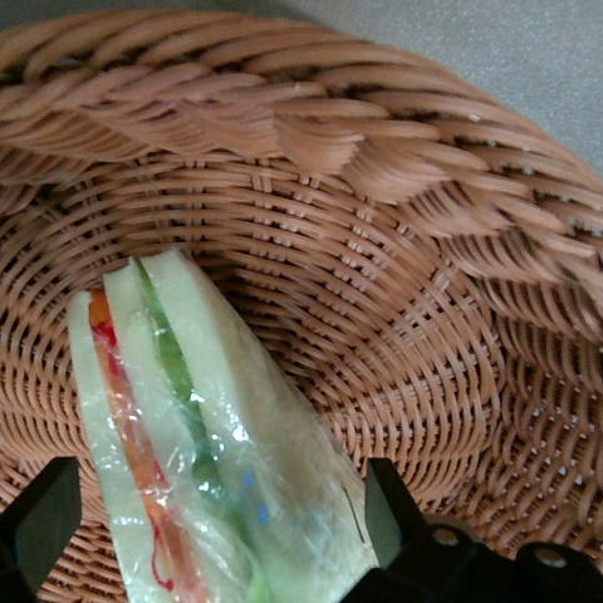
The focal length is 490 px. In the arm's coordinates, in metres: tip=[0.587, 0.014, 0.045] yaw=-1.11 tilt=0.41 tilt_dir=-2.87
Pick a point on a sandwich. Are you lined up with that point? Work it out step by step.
Sandwich: pixel (196, 465)
Going straight down, the gripper lands at: (238, 398)
Offset right in the image ≈ -0.004 m
Offset up in the image ≈ 0.030 m (measured parallel to the ground, though from here the point appears below the landing spot)
Image right, in the arm's axes = (cos(yaw), sin(yaw)) = (cos(-1.11), sin(-1.11)) = (0.445, -0.896)
Image up, in the arm's axes = (-sin(yaw), cos(yaw)) = (0.896, 0.445)
Move = offset right × image right + offset up × image up = -0.004 × (0.445, -0.896) + 0.030 × (0.896, 0.445) = (0.025, 0.017) m
Goal = tip + move = (0.587, 0.014) + (0.025, 0.017) = (0.612, 0.031) m
Length of the move = √(0.025² + 0.017²) = 0.030 m
Lined up (within 0.02 m)? 0.030 ≥ 0.02, so no
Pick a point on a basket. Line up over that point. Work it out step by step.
Basket: pixel (461, 315)
Going straight down, the gripper lands at: (238, 398)
Offset right in the image ≈ 0.076 m
Offset up in the image ≈ 0.041 m
Image right, in the arm's axes = (cos(yaw), sin(yaw)) = (cos(-1.11), sin(-1.11)) = (0.445, -0.896)
Image up, in the arm's axes = (-sin(yaw), cos(yaw)) = (0.896, 0.445)
Move = offset right × image right + offset up × image up = 0.076 × (0.445, -0.896) + 0.041 × (0.896, 0.445) = (0.071, -0.050) m
Goal = tip + move = (0.587, 0.014) + (0.071, -0.050) = (0.658, -0.036) m
Length of the move = √(0.071² + (-0.050)²) = 0.087 m
Lined up before moving (within 0.02 m)? 0.087 ≥ 0.02, so no
